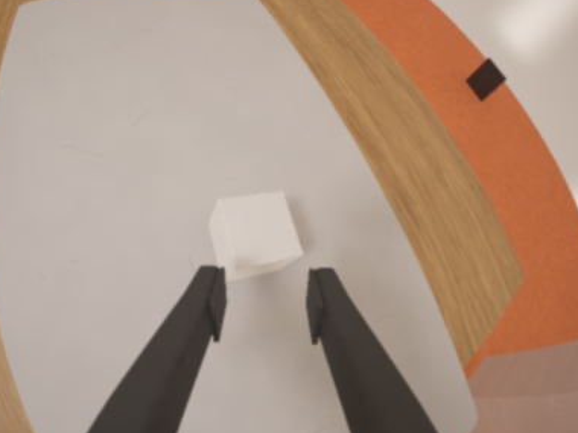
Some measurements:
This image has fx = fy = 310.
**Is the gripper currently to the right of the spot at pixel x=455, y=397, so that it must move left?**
no

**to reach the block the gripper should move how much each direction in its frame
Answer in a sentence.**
The arm brings its fingertips to the block by translating the gripper 0.007 meters left, 0.006 meters up and 0.040 meters forward.

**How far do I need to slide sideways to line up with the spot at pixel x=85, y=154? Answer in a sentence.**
In the left-right direction, the spot at pixel x=85, y=154 is displaced from the claw by 0.127 meters left.

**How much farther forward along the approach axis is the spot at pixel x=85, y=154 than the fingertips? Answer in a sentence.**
The along-axis distance from the fingertips to the spot at pixel x=85, y=154 works out to 0.079 meters.

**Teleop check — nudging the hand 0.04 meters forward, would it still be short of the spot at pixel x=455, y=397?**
no

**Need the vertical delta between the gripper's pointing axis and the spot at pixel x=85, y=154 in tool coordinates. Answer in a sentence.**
The gripper's vertical error to the spot at pixel x=85, y=154, expressed in its own frame, is 0.046 meters up.

